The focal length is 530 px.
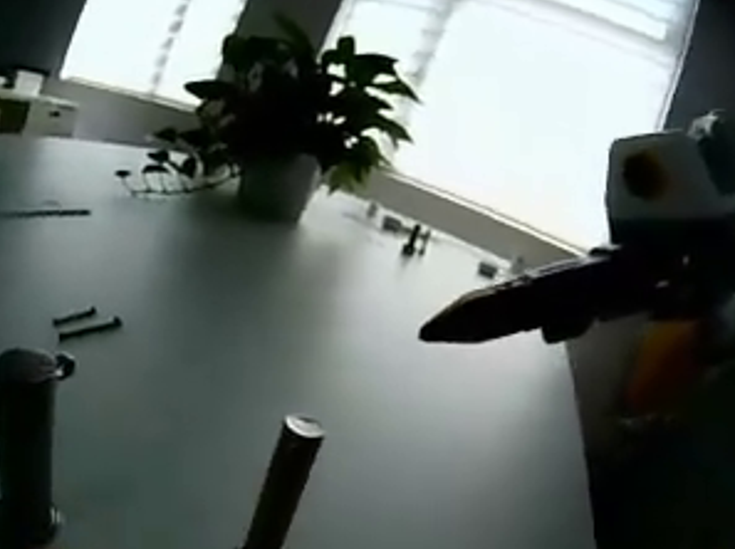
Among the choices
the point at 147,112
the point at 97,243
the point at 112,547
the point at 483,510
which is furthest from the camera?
the point at 147,112

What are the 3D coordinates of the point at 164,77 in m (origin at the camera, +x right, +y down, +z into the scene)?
(-1.335, -1.343, 3.149)

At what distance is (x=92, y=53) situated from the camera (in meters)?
3.40

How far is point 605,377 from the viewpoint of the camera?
226.2 centimetres

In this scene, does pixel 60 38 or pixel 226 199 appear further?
pixel 60 38

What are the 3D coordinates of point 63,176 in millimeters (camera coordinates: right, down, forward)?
(-449, -158, 678)

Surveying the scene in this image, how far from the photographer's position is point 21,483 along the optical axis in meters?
0.13

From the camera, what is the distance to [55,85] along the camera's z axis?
3.50 meters

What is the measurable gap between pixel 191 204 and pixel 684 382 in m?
0.77

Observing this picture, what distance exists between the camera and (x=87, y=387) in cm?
23.6

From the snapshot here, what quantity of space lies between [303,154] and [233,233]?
0.23 metres

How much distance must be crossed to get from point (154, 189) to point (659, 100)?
226.7 centimetres

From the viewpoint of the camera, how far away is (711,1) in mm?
1925

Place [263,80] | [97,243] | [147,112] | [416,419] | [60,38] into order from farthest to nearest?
[60,38] → [147,112] → [263,80] → [97,243] → [416,419]

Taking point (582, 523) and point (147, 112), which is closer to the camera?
point (582, 523)

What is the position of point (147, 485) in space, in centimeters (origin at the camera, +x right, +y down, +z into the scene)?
(-9.1, 8.4, 18.8)

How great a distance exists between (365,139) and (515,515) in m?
0.84

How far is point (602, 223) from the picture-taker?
7.434 ft

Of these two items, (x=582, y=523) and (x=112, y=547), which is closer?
(x=112, y=547)

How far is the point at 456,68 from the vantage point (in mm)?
2447

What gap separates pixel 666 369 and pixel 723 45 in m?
2.67

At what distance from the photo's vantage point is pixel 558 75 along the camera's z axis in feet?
7.47

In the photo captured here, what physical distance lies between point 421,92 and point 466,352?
2218 mm
